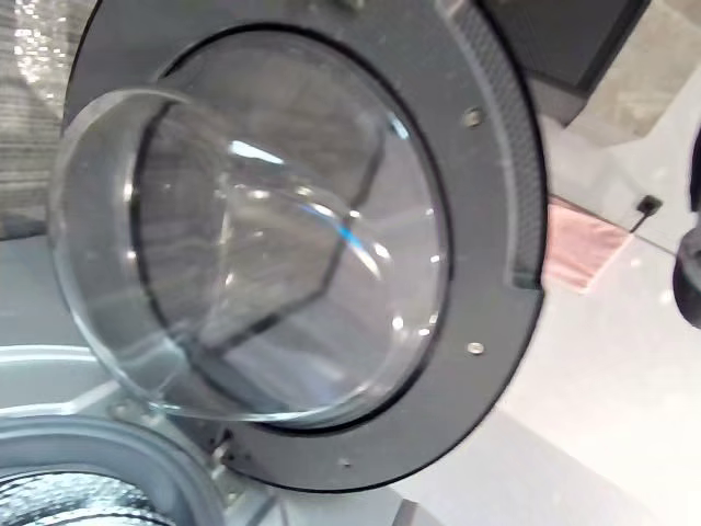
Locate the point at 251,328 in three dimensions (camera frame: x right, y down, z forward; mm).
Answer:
(-56, 29, 170)

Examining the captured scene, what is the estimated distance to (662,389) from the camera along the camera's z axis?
33.90 inches

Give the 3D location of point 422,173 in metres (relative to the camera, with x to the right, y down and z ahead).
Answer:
(0.025, -0.040, 0.136)

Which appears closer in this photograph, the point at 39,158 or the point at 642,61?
the point at 39,158

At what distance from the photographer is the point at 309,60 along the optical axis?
14.2 cm

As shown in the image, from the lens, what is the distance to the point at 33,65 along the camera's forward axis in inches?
14.52

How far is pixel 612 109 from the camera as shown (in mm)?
809

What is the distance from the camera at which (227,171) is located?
0.526ft

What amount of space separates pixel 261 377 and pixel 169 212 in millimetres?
100

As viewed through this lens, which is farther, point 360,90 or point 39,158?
point 39,158

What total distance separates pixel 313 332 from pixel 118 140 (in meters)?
0.139

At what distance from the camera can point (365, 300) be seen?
0.153 metres

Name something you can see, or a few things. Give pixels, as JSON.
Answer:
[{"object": "bulging glass bowl", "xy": [253, 264]}]

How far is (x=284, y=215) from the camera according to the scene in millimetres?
155

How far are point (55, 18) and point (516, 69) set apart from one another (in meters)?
0.518

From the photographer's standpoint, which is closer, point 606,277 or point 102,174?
point 102,174

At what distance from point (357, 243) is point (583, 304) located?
37.38 inches

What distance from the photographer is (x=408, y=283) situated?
14.6cm
